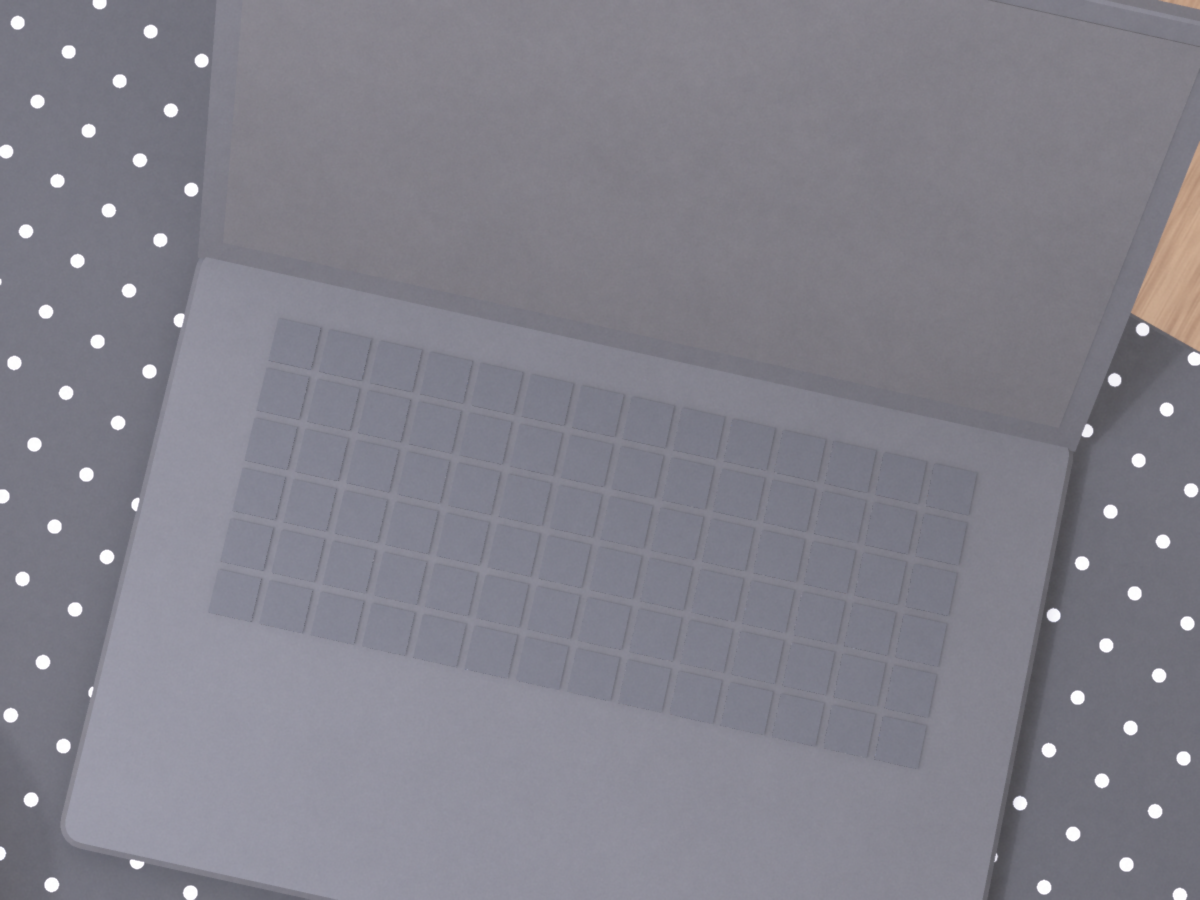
Guess how far the laptop @ column 624, row 441 is from the lens.
approximately 44.4 inches
What's the distance to point column 829, row 830 from the camera position?
approximately 43.6 inches
From the camera, how far is point column 172, row 521?
approximately 43.9 inches
